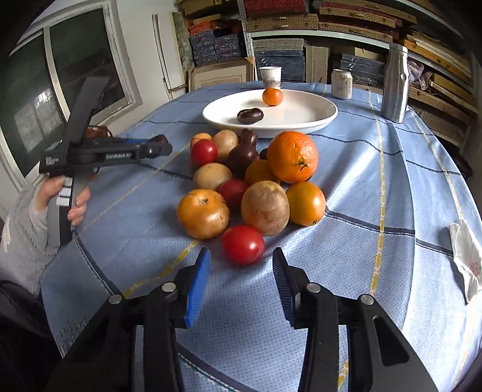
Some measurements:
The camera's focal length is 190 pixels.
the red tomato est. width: 3.0 cm.
